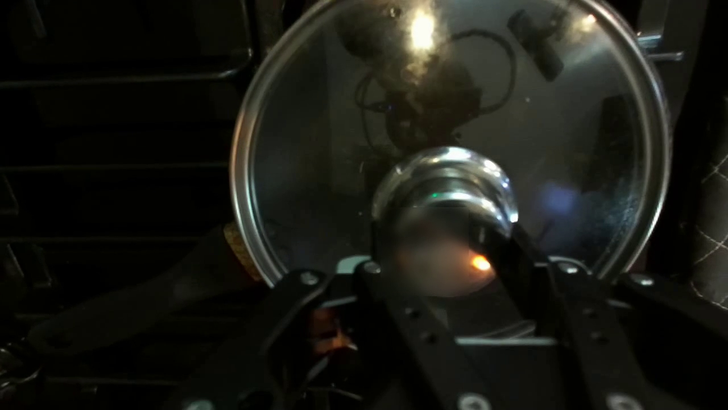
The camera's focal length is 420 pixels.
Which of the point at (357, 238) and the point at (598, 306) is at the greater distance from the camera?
the point at (357, 238)

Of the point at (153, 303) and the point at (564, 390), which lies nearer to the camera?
the point at (564, 390)

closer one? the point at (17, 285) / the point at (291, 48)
the point at (291, 48)

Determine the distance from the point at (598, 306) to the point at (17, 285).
16.2 inches

